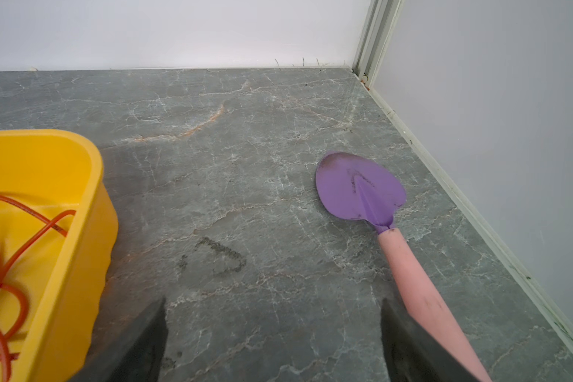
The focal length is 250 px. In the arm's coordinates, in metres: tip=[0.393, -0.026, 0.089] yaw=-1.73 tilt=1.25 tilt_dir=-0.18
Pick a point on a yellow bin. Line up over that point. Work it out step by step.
Yellow bin: at (83, 260)
Spot straight below the gripper: (264, 360)
Offset right in the picture ≈ -0.098 m
Offset up in the picture ≈ 0.033 m
Picture right, in the arm's axes = (cos(yaw), sin(yaw)) = (cos(-1.73), sin(-1.73)) = (-0.159, -0.987)
Picture up, in the arm's axes = (-sin(yaw), cos(yaw)) = (0.987, -0.159)
Move = offset right × picture right + offset up × picture up = -0.098 × (-0.159, -0.987) + 0.033 × (0.987, -0.159) = (0.048, 0.091) m
Target = tip + move = (0.393, -0.026) + (0.048, 0.091) = (0.441, 0.065) m
Distance to move = √(0.048² + 0.091²) = 0.103 m
Already lined up (within 0.02 m)? 0.103 ≥ 0.02, so no
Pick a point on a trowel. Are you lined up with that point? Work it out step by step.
Trowel: at (361, 190)
Spot straight below the gripper: (264, 360)
Offset right in the picture ≈ 0.080 m
Offset up in the picture ≈ 0.107 m
Picture right, in the arm's axes = (cos(yaw), sin(yaw)) = (cos(-1.73), sin(-1.73)) = (-0.159, -0.987)
Picture up, in the arm's axes = (-sin(yaw), cos(yaw)) = (0.987, -0.159)
Move = offset right × picture right + offset up × picture up = 0.080 × (-0.159, -0.987) + 0.107 × (0.987, -0.159) = (0.093, -0.096) m
Target = tip + move = (0.393, -0.026) + (0.093, -0.096) = (0.486, -0.122) m
Distance to move = √(0.093² + (-0.096)²) = 0.134 m
Lined up (within 0.02 m)? 0.134 ≥ 0.02, so no
